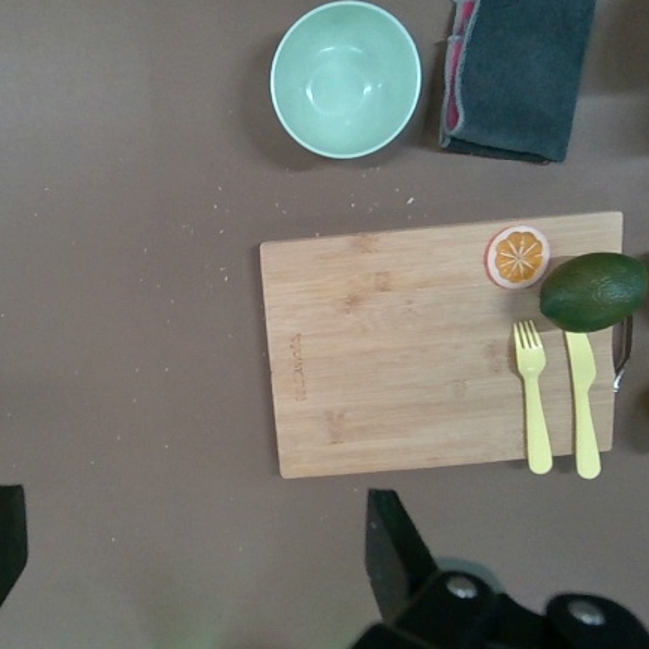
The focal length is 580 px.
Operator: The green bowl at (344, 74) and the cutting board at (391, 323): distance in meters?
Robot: About 0.227 meters
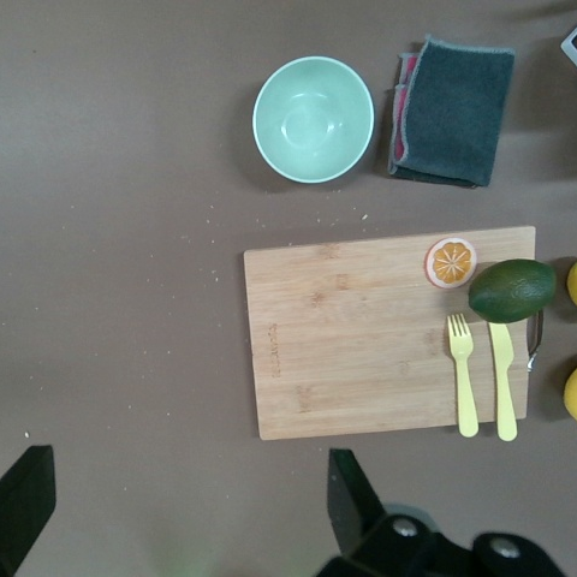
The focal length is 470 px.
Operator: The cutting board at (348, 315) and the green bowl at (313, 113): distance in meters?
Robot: About 0.228 meters
